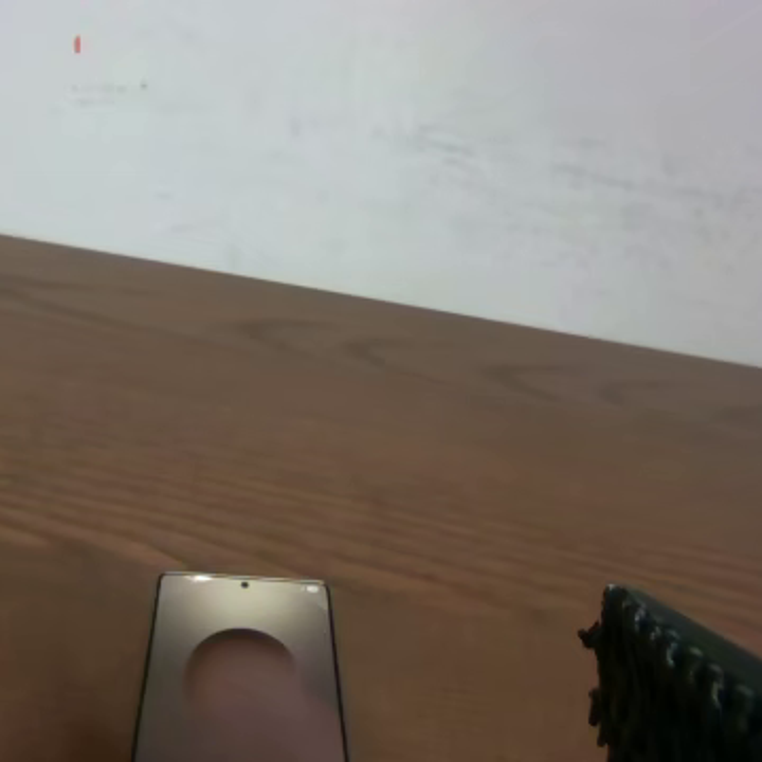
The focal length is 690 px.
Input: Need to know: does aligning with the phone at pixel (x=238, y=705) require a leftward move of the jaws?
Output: Yes.
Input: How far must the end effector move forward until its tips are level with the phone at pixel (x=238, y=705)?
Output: Ignoring sideways offset, the phone at pixel (x=238, y=705) is ahead of the fingertips along the gripper's pointing direction by 0.112 m.
